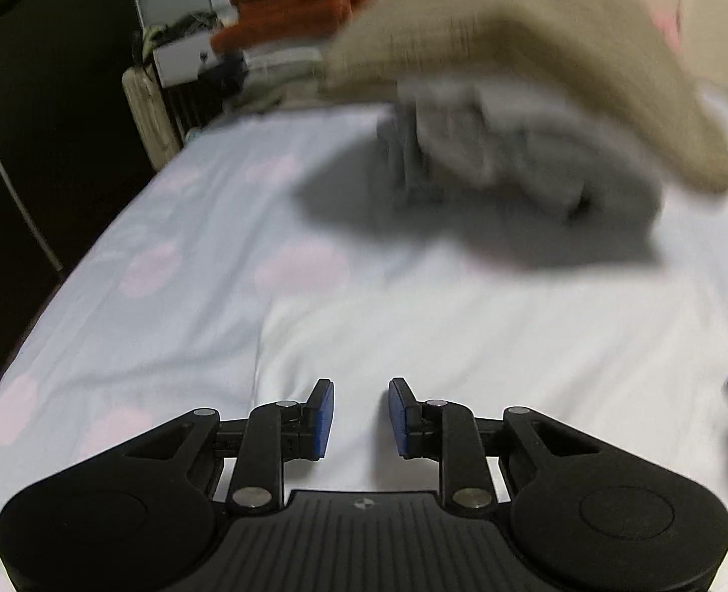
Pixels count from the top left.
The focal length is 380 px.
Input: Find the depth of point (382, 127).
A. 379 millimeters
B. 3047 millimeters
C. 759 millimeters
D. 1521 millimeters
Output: A
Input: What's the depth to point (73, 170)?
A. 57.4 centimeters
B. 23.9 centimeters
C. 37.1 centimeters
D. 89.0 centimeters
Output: D
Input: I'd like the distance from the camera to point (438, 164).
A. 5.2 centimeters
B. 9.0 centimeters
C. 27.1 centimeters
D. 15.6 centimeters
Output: C
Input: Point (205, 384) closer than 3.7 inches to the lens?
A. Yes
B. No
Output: B
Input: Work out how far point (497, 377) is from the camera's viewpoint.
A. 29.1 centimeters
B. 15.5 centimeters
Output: B
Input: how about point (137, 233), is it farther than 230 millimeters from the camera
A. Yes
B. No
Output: A
